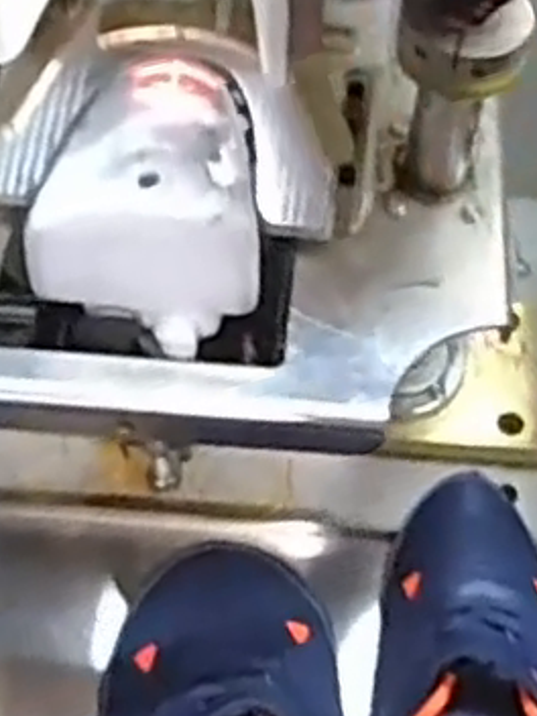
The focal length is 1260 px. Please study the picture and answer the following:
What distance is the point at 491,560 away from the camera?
0.635m

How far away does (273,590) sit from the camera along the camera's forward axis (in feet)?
2.161

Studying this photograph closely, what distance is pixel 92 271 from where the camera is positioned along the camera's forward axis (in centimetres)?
54.6

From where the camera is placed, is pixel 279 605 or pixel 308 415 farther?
pixel 279 605

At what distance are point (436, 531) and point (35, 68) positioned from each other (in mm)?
303

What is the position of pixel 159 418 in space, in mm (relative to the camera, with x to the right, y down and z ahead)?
(-44, 24, 526)

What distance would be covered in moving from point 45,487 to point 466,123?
311mm

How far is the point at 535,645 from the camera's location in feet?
1.996

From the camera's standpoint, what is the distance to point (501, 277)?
1.808 feet

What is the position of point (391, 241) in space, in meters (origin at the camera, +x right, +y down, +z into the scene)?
(0.055, -0.052, 0.559)

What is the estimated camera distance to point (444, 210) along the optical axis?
0.566m

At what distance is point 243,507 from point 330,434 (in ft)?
0.621

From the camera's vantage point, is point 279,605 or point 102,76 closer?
point 102,76

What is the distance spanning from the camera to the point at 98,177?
51.7 centimetres

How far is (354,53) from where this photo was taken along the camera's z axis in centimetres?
56.8

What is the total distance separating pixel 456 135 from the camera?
1.844ft

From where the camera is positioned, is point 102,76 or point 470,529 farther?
point 470,529

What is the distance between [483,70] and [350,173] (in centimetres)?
8.6

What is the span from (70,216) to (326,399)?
0.419ft

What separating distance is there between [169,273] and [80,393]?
63mm

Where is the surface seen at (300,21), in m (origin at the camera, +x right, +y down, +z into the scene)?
(0.011, -0.124, 0.455)
